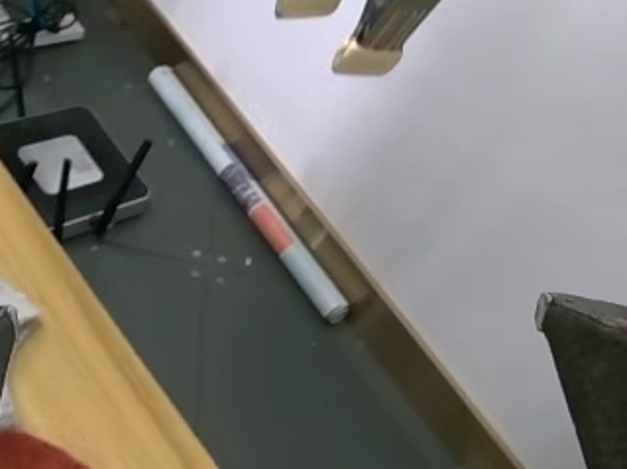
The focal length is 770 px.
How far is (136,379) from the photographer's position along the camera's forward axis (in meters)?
0.348

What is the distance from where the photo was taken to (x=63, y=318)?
1.159 ft

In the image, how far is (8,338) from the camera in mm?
101

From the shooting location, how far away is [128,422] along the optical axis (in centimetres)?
33.2

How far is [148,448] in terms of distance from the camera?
12.85 inches

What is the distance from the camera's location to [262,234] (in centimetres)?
136.5

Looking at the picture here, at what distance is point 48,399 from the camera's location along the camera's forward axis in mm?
323

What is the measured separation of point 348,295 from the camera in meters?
1.311

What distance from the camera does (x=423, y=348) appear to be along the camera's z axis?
4.053ft
